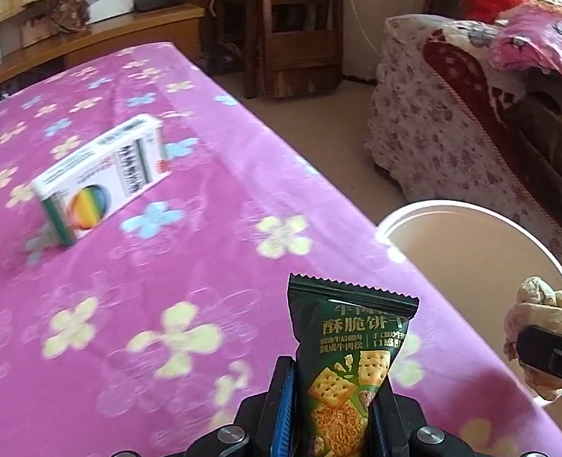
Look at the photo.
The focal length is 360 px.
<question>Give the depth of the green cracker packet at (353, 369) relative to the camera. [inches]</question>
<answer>3.4 inches or so.</answer>
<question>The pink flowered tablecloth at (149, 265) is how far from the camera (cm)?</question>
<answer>Depth: 21.5 centimetres.</answer>
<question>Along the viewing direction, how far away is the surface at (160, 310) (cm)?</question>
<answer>Looks like 19.1 centimetres.</answer>
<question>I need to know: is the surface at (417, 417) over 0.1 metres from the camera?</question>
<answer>no</answer>
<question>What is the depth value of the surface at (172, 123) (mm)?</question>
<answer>It's about 353 millimetres away.</answer>
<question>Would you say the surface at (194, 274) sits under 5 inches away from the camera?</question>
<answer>no</answer>
